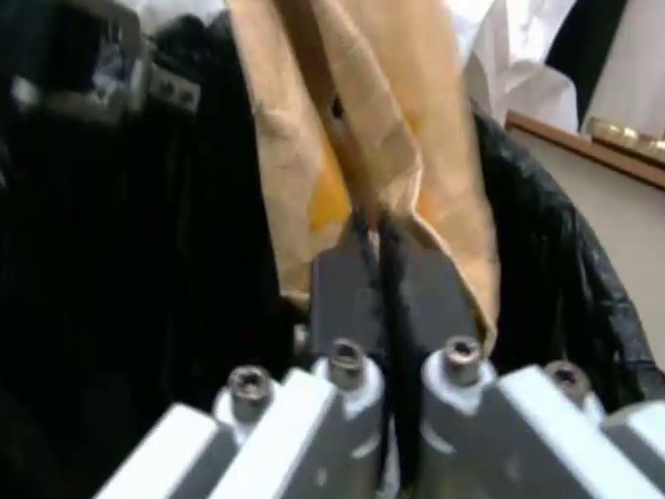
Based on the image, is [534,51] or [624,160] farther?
[534,51]

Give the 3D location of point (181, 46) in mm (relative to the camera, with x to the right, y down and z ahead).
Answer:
(-75, -76, 236)

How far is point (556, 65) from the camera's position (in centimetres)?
102.6

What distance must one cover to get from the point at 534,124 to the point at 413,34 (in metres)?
0.646

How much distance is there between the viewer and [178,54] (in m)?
0.235

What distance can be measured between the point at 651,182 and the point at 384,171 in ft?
1.886

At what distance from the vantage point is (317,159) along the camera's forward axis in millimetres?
146

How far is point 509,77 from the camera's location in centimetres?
86.8

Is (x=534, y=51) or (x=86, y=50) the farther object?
(x=534, y=51)

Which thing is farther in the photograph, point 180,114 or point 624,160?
point 624,160

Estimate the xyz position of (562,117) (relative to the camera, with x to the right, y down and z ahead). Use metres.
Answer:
(0.482, -0.208, 0.993)

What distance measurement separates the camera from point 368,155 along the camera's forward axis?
0.151 meters

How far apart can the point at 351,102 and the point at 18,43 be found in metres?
0.122

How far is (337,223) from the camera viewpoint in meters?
0.146

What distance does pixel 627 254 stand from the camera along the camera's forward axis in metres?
0.604

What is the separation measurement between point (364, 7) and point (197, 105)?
122 mm

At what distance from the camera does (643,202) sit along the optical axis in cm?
59.2

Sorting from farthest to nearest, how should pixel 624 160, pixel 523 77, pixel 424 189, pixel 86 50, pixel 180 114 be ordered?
pixel 523 77 → pixel 624 160 → pixel 180 114 → pixel 86 50 → pixel 424 189

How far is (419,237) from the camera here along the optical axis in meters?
0.142

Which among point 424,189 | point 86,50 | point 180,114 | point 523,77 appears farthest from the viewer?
point 523,77

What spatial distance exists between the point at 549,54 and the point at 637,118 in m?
0.201

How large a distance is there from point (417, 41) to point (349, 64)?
2.3cm

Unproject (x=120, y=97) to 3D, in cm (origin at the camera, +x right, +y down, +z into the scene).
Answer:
(-9.0, -4.8, 20.0)
